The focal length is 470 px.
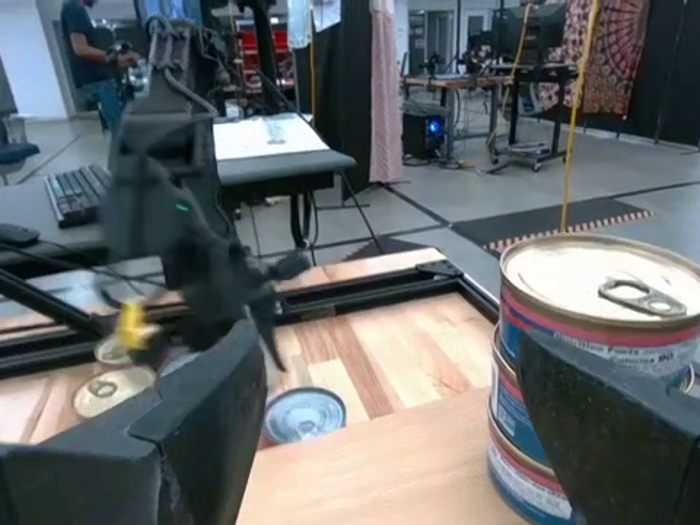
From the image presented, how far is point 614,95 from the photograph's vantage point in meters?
5.311

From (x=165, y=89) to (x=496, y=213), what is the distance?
3.312 meters

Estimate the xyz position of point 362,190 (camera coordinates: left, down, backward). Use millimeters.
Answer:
(-106, -611, -4013)

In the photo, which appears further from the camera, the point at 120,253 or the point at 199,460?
the point at 120,253

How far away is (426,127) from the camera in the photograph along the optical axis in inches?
191.07

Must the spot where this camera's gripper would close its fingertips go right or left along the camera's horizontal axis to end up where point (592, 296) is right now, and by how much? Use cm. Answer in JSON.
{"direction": "right", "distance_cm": 8.7}

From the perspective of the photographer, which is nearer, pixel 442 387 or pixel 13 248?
pixel 442 387

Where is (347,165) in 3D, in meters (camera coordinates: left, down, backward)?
(0.005, -0.213, -1.039)

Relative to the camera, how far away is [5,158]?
3454 mm

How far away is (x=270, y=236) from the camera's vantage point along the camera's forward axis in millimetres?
3004

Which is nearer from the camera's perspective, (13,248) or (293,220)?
(13,248)

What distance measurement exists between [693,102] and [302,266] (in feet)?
18.983

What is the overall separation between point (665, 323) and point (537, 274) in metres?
0.053

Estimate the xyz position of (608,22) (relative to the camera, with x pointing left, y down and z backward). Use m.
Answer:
(-2.833, -2.626, -5.116)

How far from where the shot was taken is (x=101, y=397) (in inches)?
19.70

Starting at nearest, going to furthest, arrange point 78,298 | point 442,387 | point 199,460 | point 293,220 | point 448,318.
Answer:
point 199,460, point 442,387, point 448,318, point 78,298, point 293,220

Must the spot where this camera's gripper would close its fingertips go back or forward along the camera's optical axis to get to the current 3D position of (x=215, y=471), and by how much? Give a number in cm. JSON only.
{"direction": "back", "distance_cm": 2.7}

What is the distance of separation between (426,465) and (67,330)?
0.585 metres

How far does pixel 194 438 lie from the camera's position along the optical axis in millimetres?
74

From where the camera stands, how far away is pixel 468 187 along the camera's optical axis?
4182 mm

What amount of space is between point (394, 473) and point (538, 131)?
5784 millimetres

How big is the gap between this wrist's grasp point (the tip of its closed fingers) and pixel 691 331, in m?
0.124

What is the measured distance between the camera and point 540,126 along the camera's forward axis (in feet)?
18.321

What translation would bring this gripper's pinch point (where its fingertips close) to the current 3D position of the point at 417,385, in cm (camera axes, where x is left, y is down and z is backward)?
(-7.0, 12.8, -45.3)

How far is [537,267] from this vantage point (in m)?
0.210

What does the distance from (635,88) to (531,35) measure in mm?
1933

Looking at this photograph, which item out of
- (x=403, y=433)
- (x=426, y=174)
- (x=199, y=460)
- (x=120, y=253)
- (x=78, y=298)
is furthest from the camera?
(x=426, y=174)
